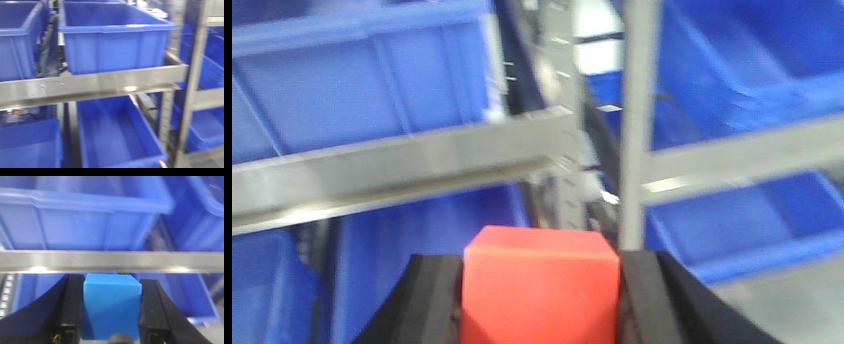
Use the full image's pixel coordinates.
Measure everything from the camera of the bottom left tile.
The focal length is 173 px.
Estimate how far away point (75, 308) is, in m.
0.084
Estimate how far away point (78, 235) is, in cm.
37.5
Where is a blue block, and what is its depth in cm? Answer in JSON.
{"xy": [112, 310], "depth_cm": 10.4}
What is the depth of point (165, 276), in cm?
100.6
